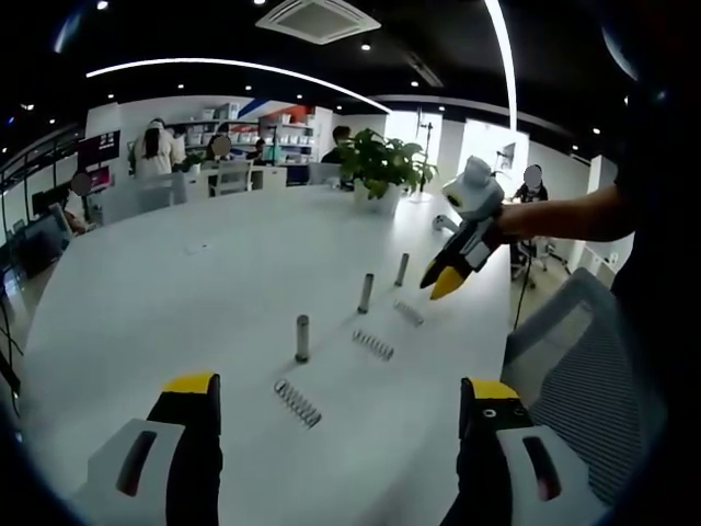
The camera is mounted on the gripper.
Query: how far away is the surface at (403, 294) from the camera in this shot
Result: 0.377 meters
Query: Say the depth of the surface at (509, 232).
Result: 0.257 meters
Query: Of the surface at (437, 236) and the surface at (290, 93), which lies nearer to the camera?
Result: the surface at (437, 236)
Query: How much distance lies between the surface at (541, 278) and the surface at (437, 236), point to point?
Result: 3.165 meters
Query: How far does the surface at (245, 84) sit from the surface at (290, 93)?
Result: 1.249 meters
Query: I need to know which of the surface at (470, 335) and the surface at (245, 84) is farther from the camera.
Result: the surface at (245, 84)
